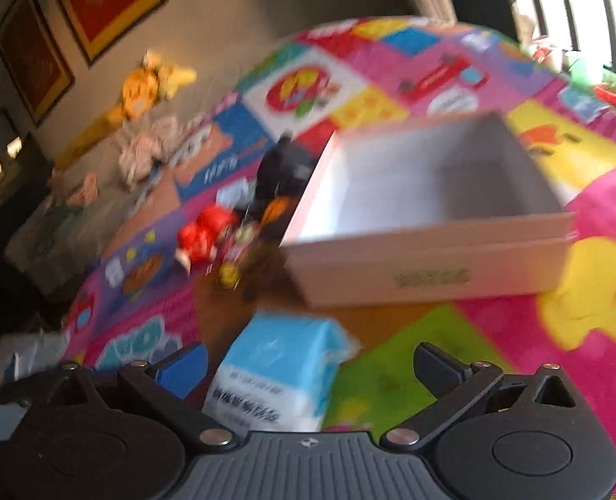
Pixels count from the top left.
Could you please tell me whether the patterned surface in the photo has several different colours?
Yes, the patterned surface has several different colours.

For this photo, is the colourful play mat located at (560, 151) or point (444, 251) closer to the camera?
point (444, 251)

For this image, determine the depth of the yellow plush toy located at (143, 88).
approximately 134.4 cm

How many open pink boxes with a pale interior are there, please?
One box

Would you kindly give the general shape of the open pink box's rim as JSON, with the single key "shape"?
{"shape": "rectangular"}

